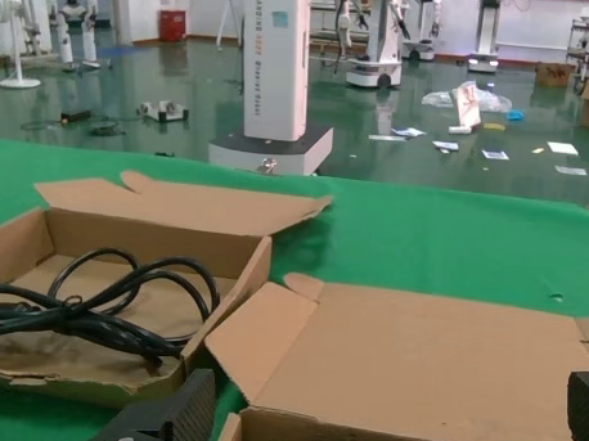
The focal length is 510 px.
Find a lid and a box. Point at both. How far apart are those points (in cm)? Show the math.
Lid: pixel (185, 206), depth ~ 62.8 cm
Box: pixel (151, 219), depth ~ 52.2 cm
Difference in the image plane ~ 0.7 cm
Depth difference = 62.8 - 52.2 = 10.6 cm
Distance = sqrt(difference in the image plane**2 + depth difference**2) = sqrt(0.7**2 + 10.6**2) = 10.6 cm
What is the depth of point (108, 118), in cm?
401.9
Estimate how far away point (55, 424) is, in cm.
33.2
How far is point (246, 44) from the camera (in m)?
2.567
